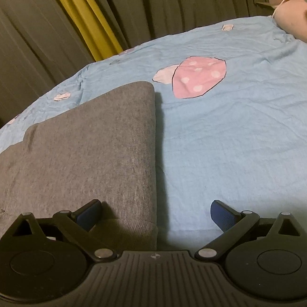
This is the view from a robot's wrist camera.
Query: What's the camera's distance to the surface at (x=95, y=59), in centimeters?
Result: About 104.9 cm
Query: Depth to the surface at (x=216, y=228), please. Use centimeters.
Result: About 13.8 cm
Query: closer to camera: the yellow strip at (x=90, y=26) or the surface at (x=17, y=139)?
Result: The surface at (x=17, y=139)
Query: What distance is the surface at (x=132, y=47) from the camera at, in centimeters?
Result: About 105.1 cm
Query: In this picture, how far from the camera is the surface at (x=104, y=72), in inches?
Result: About 17.7 in
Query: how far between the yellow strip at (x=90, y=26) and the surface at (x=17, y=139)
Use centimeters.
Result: About 87.6 cm
